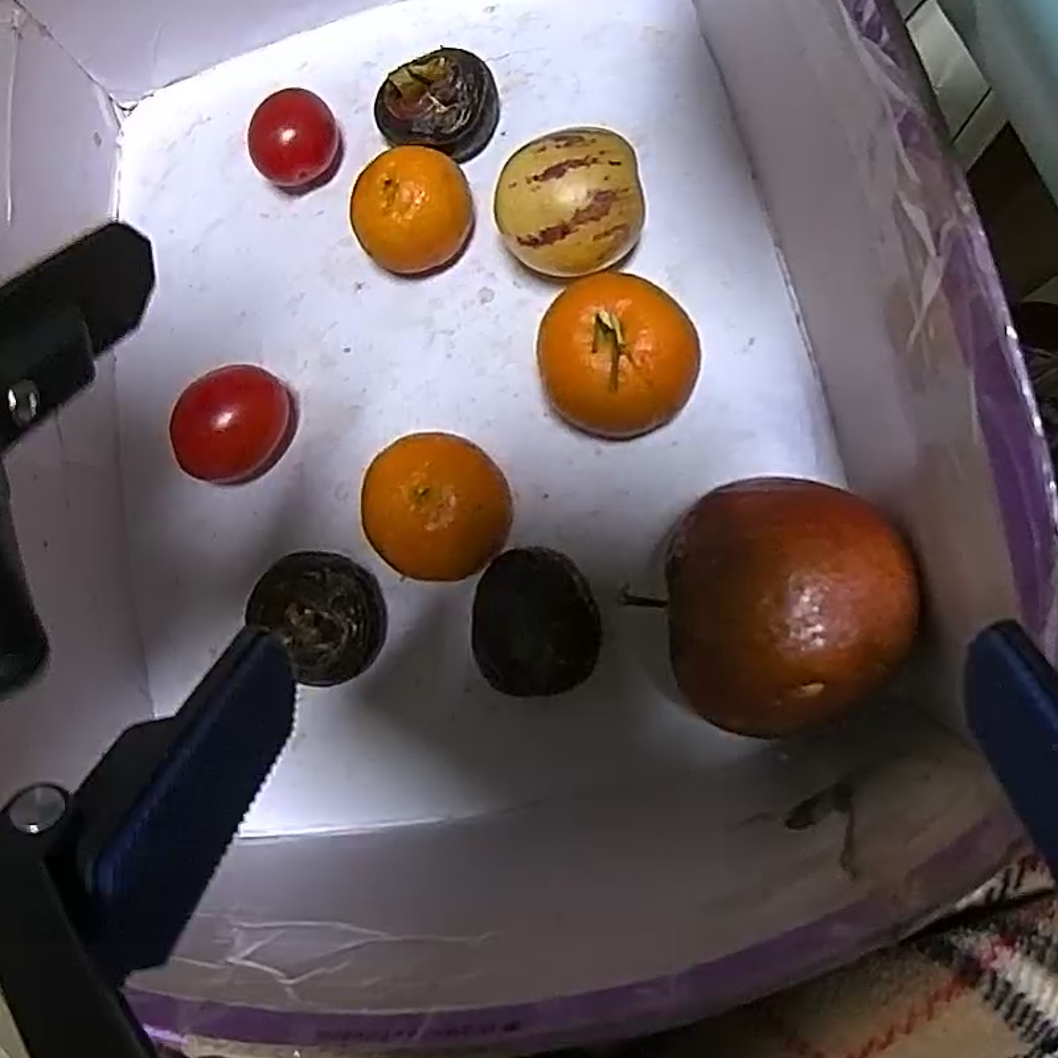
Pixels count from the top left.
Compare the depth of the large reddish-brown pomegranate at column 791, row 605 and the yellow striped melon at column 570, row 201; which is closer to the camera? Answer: the large reddish-brown pomegranate
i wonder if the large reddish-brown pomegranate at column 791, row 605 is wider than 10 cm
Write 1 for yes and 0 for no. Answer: 0
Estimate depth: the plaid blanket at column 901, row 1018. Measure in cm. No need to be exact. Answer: ~12 cm
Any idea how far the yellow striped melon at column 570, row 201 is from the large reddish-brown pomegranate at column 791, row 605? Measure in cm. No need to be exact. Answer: ~12 cm
